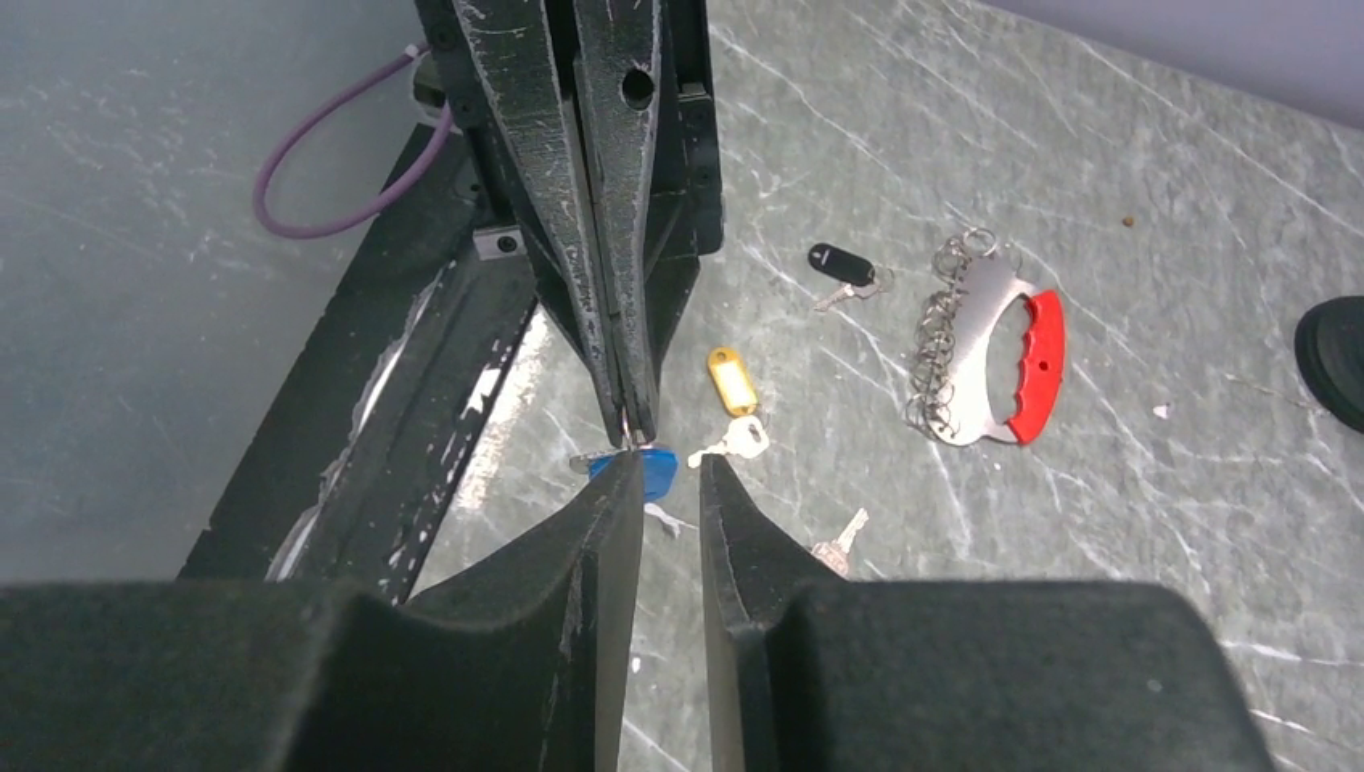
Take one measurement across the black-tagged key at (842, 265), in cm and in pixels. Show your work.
Physical size ≈ 5.0 cm
Opposite edges: (809, 252), (874, 278)
Size in pixels = √((874 - 809)² + (278 - 252)²) = 70 px
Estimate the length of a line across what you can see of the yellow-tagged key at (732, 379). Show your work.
Physical size ≈ 4.9 cm
Opposite edges: (718, 348), (747, 414)
Size in pixels = √((747 - 718)² + (414 - 348)²) = 72 px
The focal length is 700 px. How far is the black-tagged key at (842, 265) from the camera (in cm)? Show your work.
Depth = focal length × physical size / size in pixels = 700 × 5.0 / 70 = 50.0 cm
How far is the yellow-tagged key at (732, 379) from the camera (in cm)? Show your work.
Depth = focal length × physical size / size in pixels = 700 × 4.9 / 72 = 47.6 cm
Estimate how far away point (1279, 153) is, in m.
0.584
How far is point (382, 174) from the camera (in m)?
0.475
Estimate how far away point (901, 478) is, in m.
0.450
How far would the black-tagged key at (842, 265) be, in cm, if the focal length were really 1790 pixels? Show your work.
Depth = focal length × physical size / size in pixels = 1790 × 5.0 / 70 = 127.9 cm
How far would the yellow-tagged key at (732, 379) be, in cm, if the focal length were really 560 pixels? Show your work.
Depth = focal length × physical size / size in pixels = 560 × 4.9 / 72 = 38.1 cm
